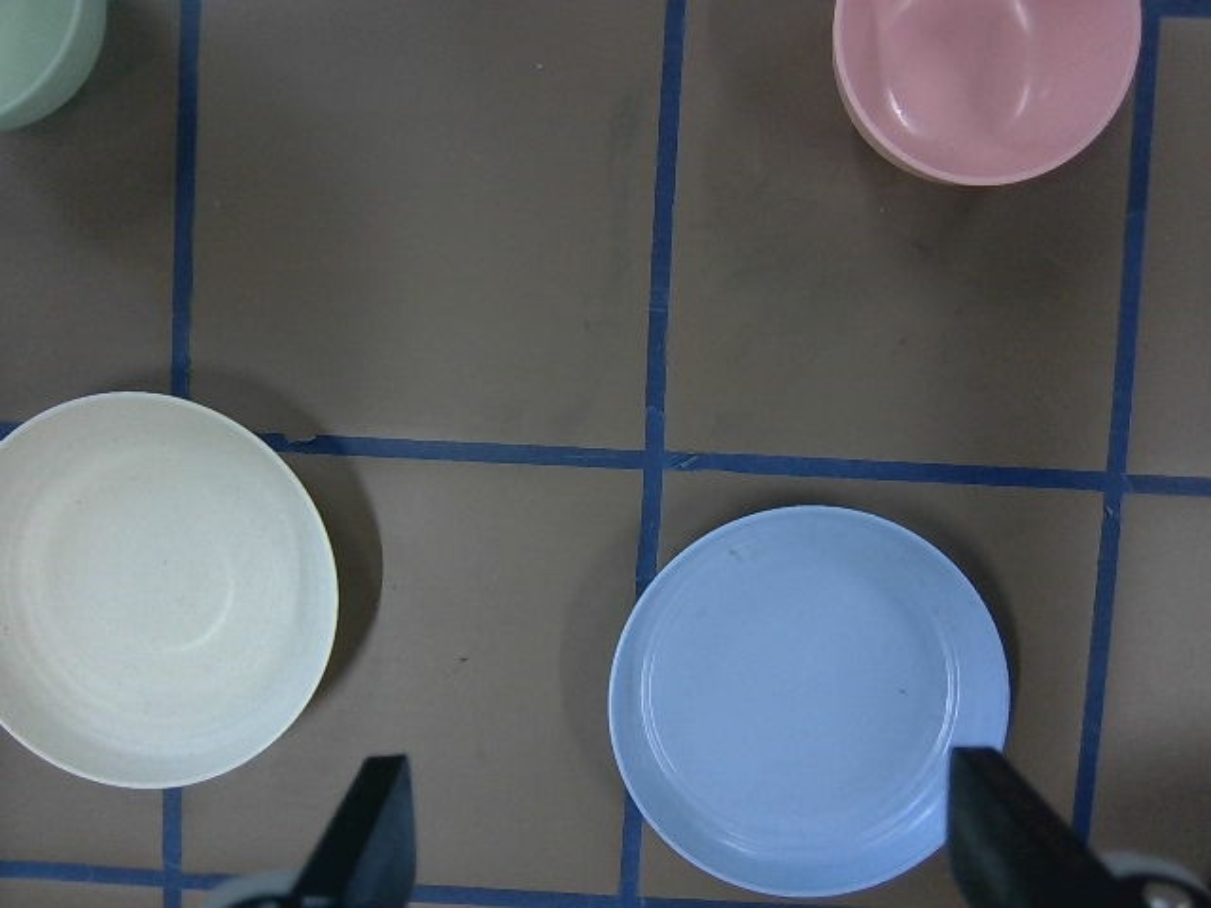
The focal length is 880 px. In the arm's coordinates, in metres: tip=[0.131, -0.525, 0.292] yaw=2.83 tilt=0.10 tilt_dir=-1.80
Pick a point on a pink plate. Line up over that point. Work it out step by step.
Pink plate: pixel (977, 93)
Going straight down, the gripper lands at: (639, 559)
Offset right in the image: about 0.171 m
Offset up in the image: about 0.232 m
Image right, in the arm's axes = (cos(yaw), sin(yaw)) = (cos(2.83), sin(2.83)) = (-0.952, 0.307)
Image up, in the arm's axes = (-sin(yaw), cos(yaw)) = (-0.307, -0.952)
Move = offset right * image right + offset up * image up = 0.171 * (-0.952, 0.307) + 0.232 * (-0.307, -0.952) = (-0.234, -0.168) m
New position = tip + move = (0.131, -0.525) + (-0.234, -0.168) = (-0.103, -0.693) m
Distance to move = sqrt((-0.234)^2 + (-0.168)^2) = 0.288 m
Lined up already (within 0.02 m)? 0.288 >= 0.02, so no
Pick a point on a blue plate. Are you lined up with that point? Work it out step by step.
Blue plate: pixel (808, 661)
Going straight down, the gripper lands at: (639, 559)
Offset right in the image: about 0.087 m
Offset up in the image: about -0.055 m
Image right, in the arm's axes = (cos(yaw), sin(yaw)) = (cos(2.83), sin(2.83)) = (-0.952, 0.307)
Image up, in the arm's axes = (-sin(yaw), cos(yaw)) = (-0.307, -0.952)
Move = offset right * image right + offset up * image up = 0.087 * (-0.952, 0.307) + (-0.055) * (-0.307, -0.952) = (-0.066, 0.079) m
New position = tip + move = (0.131, -0.525) + (-0.066, 0.079) = (0.065, -0.446) m
Distance to move = sqrt((-0.066)^2 + 0.079^2) = 0.103 m
Lined up (within 0.02 m)? 0.103 >= 0.02, so no
